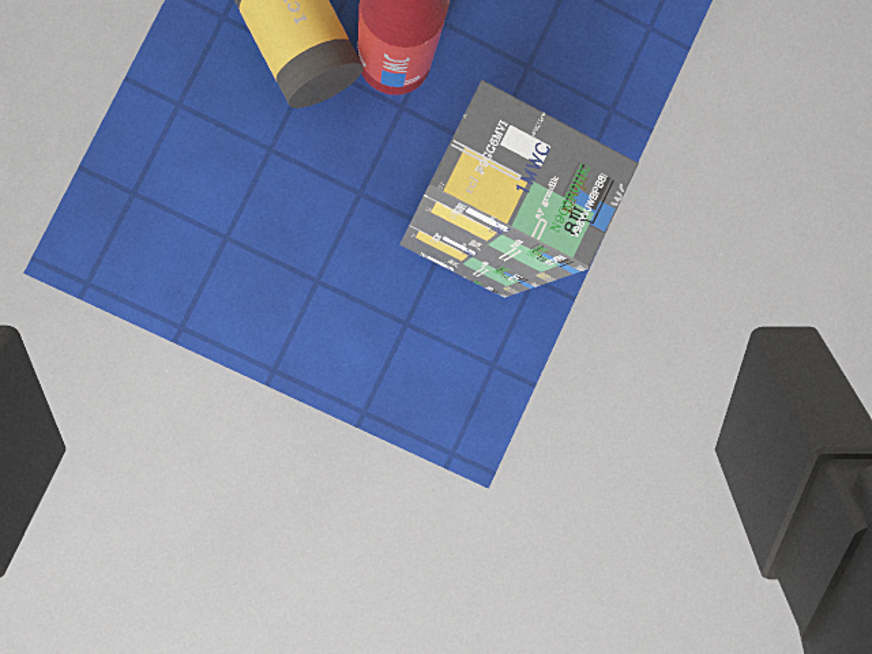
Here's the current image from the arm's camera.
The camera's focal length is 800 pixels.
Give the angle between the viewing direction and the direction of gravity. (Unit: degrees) 7
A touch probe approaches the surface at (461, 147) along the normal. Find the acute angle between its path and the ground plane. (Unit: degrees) 90
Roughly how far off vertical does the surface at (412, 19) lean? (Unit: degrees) 20
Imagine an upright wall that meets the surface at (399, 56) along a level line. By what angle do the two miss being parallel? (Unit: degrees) 0
